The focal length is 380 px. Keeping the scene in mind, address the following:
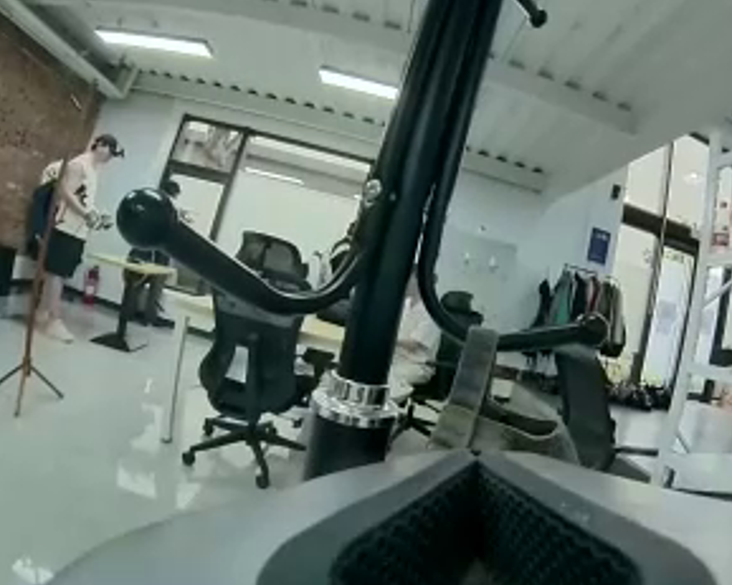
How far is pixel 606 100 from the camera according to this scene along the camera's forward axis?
238.6 centimetres

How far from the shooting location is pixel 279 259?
1.686 metres

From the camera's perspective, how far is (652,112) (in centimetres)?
225.0

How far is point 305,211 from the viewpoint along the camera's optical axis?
4.464 m

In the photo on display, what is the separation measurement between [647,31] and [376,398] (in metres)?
2.636

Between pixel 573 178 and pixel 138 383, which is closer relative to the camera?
pixel 138 383

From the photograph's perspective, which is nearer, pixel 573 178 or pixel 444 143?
pixel 444 143

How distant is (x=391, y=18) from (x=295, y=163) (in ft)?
7.676

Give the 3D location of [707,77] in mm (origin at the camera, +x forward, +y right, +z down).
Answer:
(1615, 2147, -1425)

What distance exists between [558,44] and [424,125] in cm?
267.8

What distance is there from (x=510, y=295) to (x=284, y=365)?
273.7 centimetres

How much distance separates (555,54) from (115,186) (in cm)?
510.9

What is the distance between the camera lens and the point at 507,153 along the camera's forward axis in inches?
153.22

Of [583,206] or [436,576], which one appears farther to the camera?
[583,206]

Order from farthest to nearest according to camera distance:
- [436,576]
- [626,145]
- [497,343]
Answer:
[626,145] > [497,343] > [436,576]

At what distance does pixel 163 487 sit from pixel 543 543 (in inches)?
79.12

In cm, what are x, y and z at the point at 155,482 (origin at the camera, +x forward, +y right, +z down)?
(164.5, -98.6, 85.6)

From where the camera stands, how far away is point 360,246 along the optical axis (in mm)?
212

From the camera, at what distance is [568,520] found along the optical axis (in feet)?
0.208

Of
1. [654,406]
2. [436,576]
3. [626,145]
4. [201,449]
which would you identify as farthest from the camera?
[654,406]

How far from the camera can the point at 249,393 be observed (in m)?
1.768

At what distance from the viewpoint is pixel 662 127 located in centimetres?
231.8

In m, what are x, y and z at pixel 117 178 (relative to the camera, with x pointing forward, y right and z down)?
(4.575, -3.201, -1.371)
